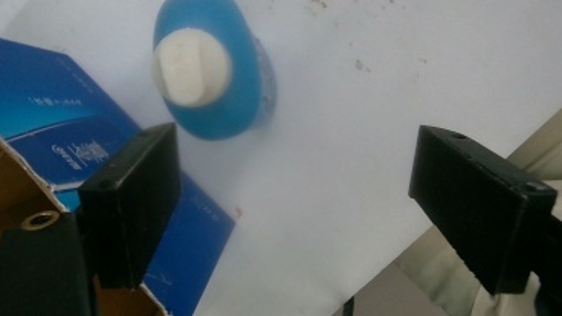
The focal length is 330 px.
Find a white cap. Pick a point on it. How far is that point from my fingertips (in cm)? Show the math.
Where the fingertips would meet: at (291, 155), depth ≈ 11.4 cm
White cap: at (191, 67), depth ≈ 13.0 cm
Forward = object depth - fingertip depth = 13.0 - 11.4 = 1.6 cm
Right of the fingertips ≈ -3.7 cm
Down from the fingertips ≈ -3.3 cm
Total distance = √(forward² + right² + down²) = √(1.6² + (-3.7)² + (-3.3)²) = 5.2 cm
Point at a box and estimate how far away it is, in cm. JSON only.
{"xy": [48, 128], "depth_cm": 21.6}
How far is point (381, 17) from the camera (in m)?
0.307
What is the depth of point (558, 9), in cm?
29.4
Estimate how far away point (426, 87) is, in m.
0.310
